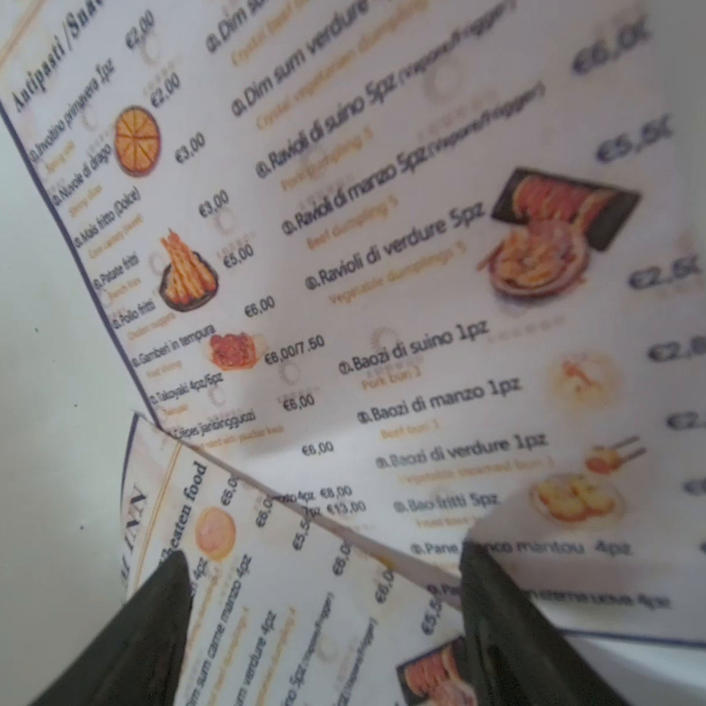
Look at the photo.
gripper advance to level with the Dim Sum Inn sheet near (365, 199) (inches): 0.7
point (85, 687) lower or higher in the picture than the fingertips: lower
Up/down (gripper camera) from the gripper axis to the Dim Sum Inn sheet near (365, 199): up
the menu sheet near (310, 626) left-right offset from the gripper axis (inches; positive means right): -0.2
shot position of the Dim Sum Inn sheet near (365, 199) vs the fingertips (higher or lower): higher
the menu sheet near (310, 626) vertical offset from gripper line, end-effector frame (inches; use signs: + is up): -1.1
